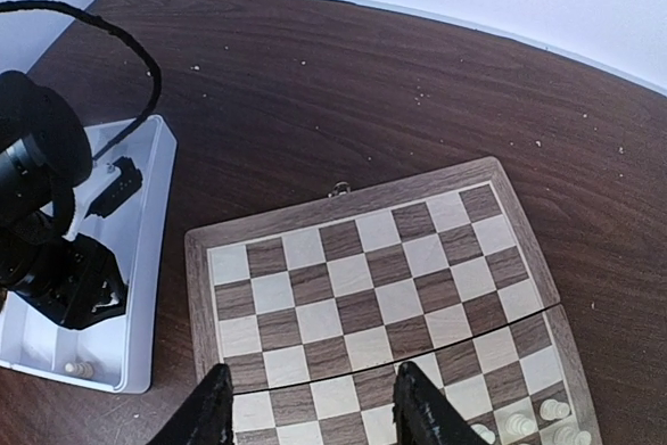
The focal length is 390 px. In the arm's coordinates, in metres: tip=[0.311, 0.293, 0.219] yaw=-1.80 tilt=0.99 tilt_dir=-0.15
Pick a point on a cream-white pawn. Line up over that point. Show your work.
Cream-white pawn: at (521, 426)
Going straight down, the gripper lands at: (347, 390)
Gap right in the image ≈ 0.126 m
Gap up in the image ≈ -0.044 m
Image right, in the arm's axes = (cos(yaw), sin(yaw)) = (cos(-1.80), sin(-1.80)) = (-0.227, -0.974)
Image up, in the arm's axes = (-sin(yaw), cos(yaw)) = (0.974, -0.227)
Move = gap right × image right + gap up × image up = 0.126 × (-0.227, -0.974) + (-0.044) × (0.974, -0.227) = (-0.071, -0.113) m
New position = tip + move = (0.311, 0.293) + (-0.071, -0.113) = (0.240, 0.180) m
Distance to move = √((-0.071)² + (-0.113)²) = 0.133 m
Lined up to begin with (within 0.02 m)? 0.133 ≥ 0.02, so no
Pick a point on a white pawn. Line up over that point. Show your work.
White pawn: at (554, 409)
Going straight down, the gripper lands at: (347, 390)
Gap right in the image ≈ 0.154 m
Gap up in the image ≈ -0.037 m
Image right, in the arm's axes = (cos(yaw), sin(yaw)) = (cos(-1.80), sin(-1.80)) = (-0.227, -0.974)
Image up, in the arm's axes = (-sin(yaw), cos(yaw)) = (0.974, -0.227)
Move = gap right × image right + gap up × image up = 0.154 × (-0.227, -0.974) + (-0.037) × (0.974, -0.227) = (-0.071, -0.142) m
New position = tip + move = (0.311, 0.293) + (-0.071, -0.142) = (0.240, 0.151) m
Distance to move = √((-0.071)² + (-0.142)²) = 0.159 m
Lined up to begin with (within 0.02 m)? 0.159 ≥ 0.02, so no
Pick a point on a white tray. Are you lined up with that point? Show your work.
White tray: at (21, 340)
Going straight down, the gripper lands at: (347, 390)
Gap right in the image ≈ -0.330 m
Gap up in the image ≈ 0.016 m
Image right, in the arm's axes = (cos(yaw), sin(yaw)) = (cos(-1.80), sin(-1.80)) = (-0.227, -0.974)
Image up, in the arm's axes = (-sin(yaw), cos(yaw)) = (0.974, -0.227)
Move = gap right × image right + gap up × image up = -0.330 × (-0.227, -0.974) + 0.016 × (0.974, -0.227) = (0.090, 0.318) m
New position = tip + move = (0.311, 0.293) + (0.090, 0.318) = (0.401, 0.611) m
Distance to move = √(0.090² + 0.318²) = 0.330 m
Lined up (within 0.02 m)? 0.330 ≥ 0.02, so no
